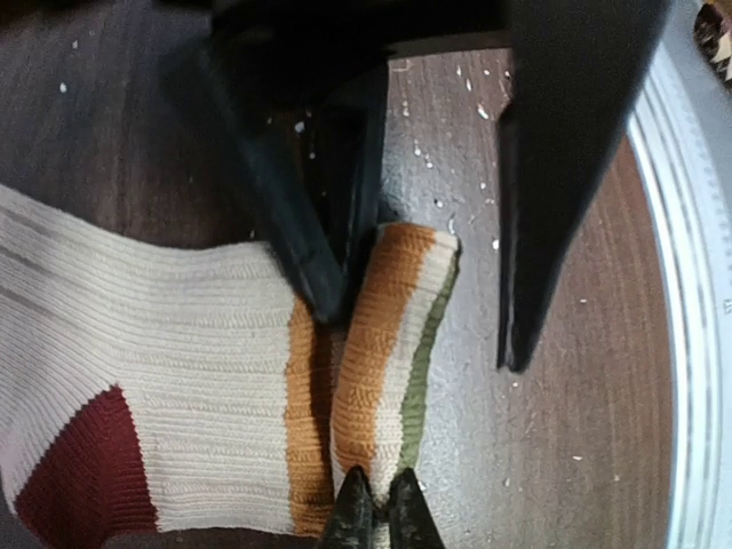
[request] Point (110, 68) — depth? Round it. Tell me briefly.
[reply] Its depth is about 4 inches.
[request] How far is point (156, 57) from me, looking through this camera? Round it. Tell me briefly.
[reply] Its depth is about 4 inches.
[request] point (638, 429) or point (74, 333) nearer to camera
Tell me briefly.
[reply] The nearer one is point (74, 333).
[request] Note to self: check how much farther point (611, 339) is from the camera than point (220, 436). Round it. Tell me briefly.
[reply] My estimate is 2 inches.
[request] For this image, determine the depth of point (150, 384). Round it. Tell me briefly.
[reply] About 3 inches from the camera.
